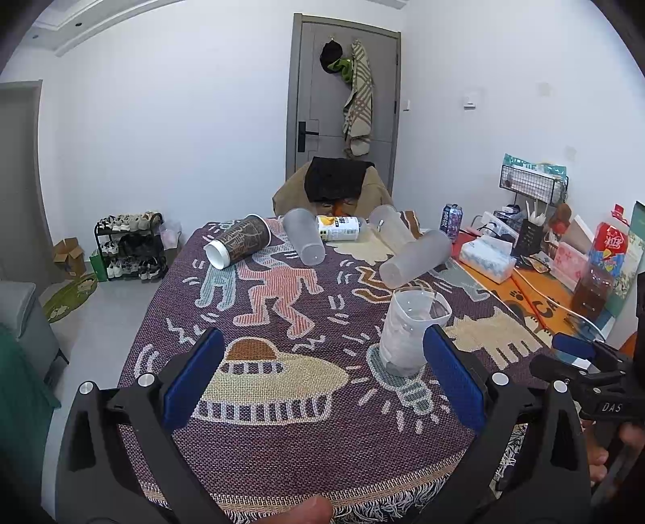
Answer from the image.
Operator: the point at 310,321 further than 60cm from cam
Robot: No
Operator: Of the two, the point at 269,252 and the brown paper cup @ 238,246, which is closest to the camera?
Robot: The brown paper cup @ 238,246
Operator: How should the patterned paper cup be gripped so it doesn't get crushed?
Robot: Gently, around its sides
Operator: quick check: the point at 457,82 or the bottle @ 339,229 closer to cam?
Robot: The bottle @ 339,229
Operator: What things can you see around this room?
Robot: There are plastic cups, a patterned paper cup, a woven cloth, a soda bottle, a blue can, a wire basket, a shoe rack, a chair and a door with a hat and scarf hanging on it.
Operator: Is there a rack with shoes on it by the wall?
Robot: Yes, a small black rack holding shoes stands by the wall.
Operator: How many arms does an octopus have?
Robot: An octopus has eight arms.
